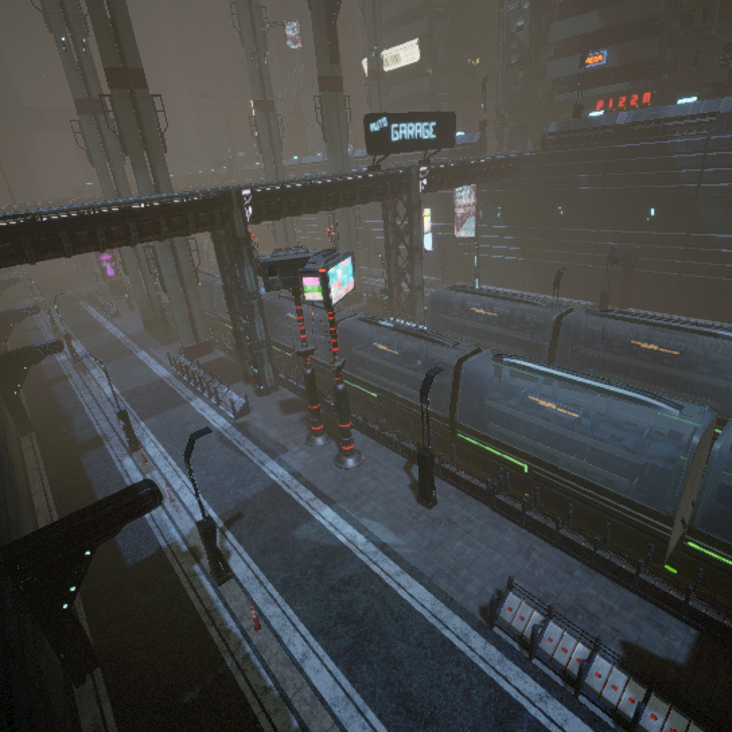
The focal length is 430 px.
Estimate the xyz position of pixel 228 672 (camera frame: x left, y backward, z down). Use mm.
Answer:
(3870, -12218, 8537)

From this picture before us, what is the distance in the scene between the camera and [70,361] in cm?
3503

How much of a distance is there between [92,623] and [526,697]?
13.1 meters

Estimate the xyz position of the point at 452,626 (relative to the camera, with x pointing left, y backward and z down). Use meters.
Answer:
(-2.52, -12.92, 7.59)

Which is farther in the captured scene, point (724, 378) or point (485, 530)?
point (724, 378)

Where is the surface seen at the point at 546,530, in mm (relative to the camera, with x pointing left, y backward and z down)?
(-6190, -15152, 5626)

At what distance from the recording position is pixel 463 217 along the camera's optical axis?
43.1 metres

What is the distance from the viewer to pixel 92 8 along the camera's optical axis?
23.2 metres

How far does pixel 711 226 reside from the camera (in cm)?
2927

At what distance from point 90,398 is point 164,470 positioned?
11.9 m

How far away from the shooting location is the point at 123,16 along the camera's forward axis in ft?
79.4

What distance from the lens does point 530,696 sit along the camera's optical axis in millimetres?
11198

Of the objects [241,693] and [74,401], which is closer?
[241,693]

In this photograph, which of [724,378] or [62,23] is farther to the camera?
[62,23]

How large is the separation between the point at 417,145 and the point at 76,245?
19.0 m

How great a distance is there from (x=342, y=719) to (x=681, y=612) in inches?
381

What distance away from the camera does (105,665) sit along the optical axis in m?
12.6

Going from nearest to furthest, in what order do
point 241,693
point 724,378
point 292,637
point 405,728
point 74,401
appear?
point 405,728
point 241,693
point 292,637
point 724,378
point 74,401

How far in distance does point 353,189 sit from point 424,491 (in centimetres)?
1871

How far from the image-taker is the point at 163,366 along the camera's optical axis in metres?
32.2

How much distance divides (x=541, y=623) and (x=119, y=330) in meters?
42.5

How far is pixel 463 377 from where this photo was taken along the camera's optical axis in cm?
1799

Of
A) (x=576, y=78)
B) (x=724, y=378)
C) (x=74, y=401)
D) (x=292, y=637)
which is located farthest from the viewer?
(x=576, y=78)
